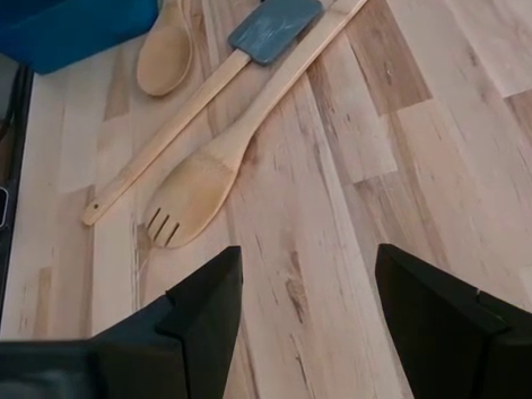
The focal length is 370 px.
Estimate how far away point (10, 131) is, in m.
0.407
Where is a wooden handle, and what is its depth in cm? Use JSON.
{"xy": [226, 71], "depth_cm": 35.0}
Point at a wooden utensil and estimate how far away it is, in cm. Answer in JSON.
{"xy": [189, 197], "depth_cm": 30.2}
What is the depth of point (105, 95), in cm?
39.5
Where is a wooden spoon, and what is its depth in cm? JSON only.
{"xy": [166, 52], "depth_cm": 38.5}
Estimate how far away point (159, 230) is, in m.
0.304
